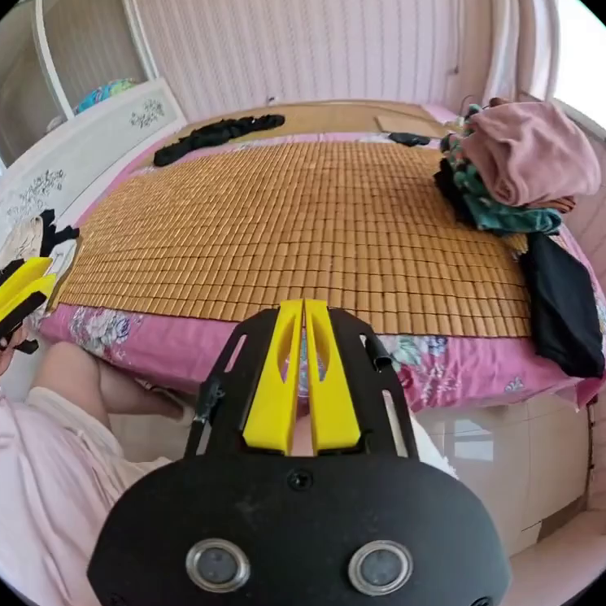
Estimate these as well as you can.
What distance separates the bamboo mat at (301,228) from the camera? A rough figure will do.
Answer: 50 cm
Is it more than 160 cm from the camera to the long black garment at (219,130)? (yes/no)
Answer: No
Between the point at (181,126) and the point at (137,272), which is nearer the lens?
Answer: The point at (137,272)
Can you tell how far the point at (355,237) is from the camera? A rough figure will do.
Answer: 46 cm
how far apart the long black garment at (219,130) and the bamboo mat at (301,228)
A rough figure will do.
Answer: 98 cm
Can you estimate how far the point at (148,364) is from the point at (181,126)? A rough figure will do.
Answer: 201 cm
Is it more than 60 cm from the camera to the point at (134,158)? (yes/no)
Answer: Yes
